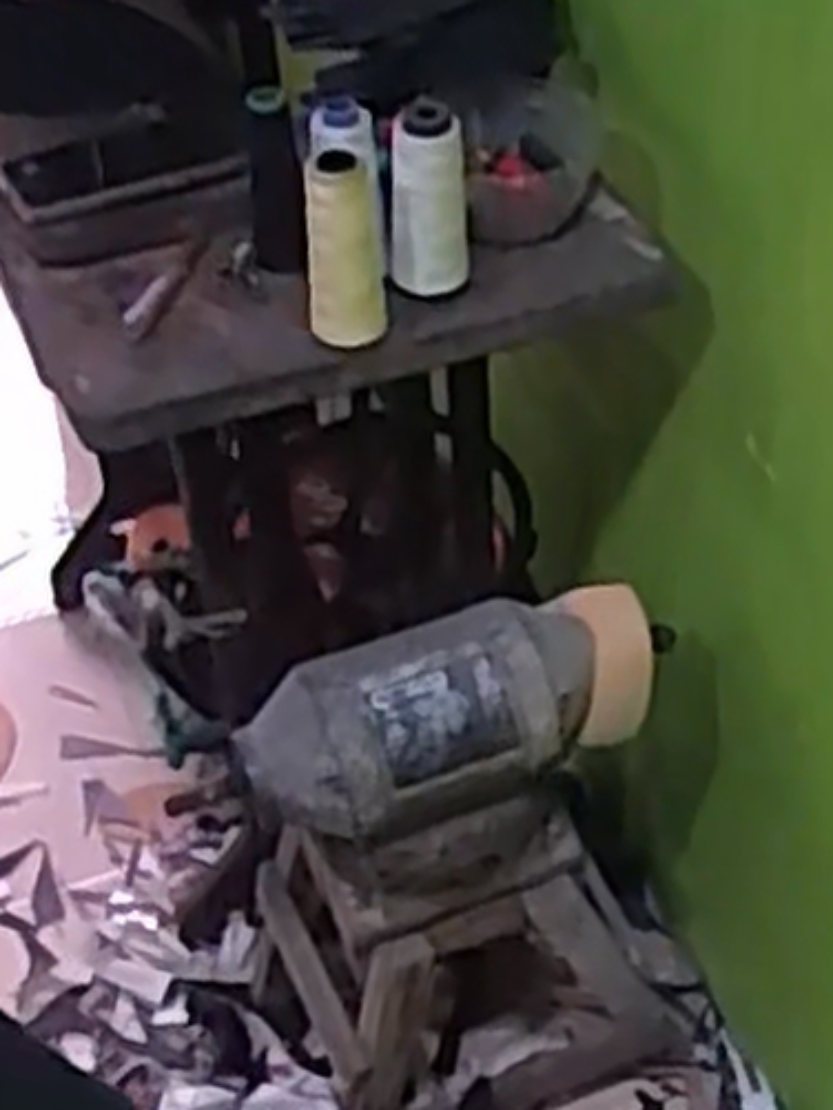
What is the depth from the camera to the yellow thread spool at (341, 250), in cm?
103.3
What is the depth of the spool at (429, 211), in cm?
106.3
